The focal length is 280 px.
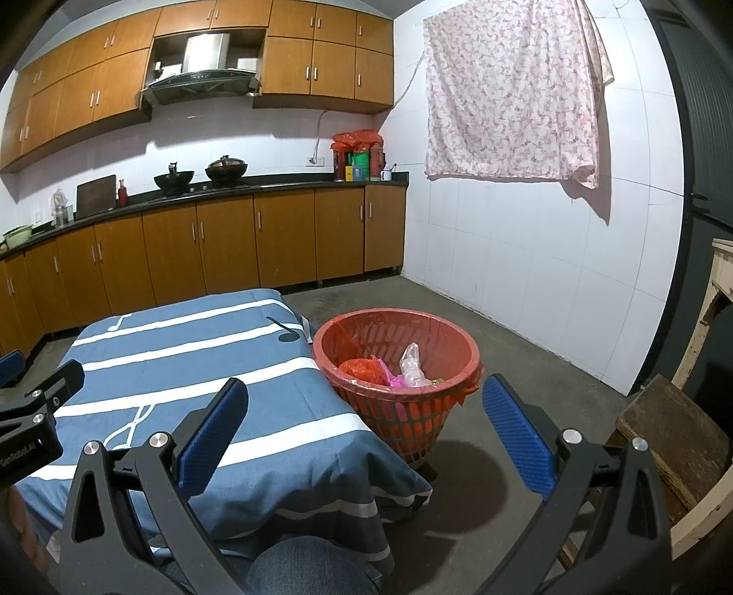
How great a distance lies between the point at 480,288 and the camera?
1.66m

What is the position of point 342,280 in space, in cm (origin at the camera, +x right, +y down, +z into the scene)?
(-19.3, -13.9, 225.1)

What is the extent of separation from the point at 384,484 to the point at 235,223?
5.603 feet

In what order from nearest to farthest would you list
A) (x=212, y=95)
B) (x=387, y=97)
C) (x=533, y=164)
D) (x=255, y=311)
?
1. (x=255, y=311)
2. (x=533, y=164)
3. (x=212, y=95)
4. (x=387, y=97)

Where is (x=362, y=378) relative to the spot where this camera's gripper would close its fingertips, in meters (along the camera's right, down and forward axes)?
(-0.007, 0.085, 0.284)

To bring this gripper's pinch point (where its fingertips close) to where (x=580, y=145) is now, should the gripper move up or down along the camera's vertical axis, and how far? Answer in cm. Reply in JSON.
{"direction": "up", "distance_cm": 69.9}

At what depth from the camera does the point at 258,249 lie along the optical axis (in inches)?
68.58

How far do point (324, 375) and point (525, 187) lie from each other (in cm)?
139.6

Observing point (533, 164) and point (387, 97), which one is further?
point (387, 97)

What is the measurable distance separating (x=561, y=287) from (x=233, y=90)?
8.331 feet

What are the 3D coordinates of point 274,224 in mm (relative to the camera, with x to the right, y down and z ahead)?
(-601, -478, 1737)

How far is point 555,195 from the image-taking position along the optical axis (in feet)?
3.56

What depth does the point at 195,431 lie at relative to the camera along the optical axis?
71 millimetres

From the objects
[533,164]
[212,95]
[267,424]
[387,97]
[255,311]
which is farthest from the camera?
[387,97]

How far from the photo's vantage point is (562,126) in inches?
35.15

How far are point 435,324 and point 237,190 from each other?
1.54 metres

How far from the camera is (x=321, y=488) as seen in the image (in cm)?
24.0

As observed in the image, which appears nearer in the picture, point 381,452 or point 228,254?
point 381,452

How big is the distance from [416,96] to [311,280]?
1.64 metres

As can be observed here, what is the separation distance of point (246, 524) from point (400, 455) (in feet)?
1.01

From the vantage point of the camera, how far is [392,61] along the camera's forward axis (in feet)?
5.95

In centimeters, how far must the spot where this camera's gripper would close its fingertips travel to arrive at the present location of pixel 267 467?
19.8

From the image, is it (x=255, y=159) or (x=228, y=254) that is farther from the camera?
(x=255, y=159)

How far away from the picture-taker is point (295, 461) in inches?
9.69

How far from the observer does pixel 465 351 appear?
479 millimetres

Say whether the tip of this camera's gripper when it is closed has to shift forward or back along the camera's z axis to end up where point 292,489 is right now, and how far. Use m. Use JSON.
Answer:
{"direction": "forward", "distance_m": 0.097}

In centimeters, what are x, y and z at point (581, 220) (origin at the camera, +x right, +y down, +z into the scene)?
(99.1, -35.7, 99.3)
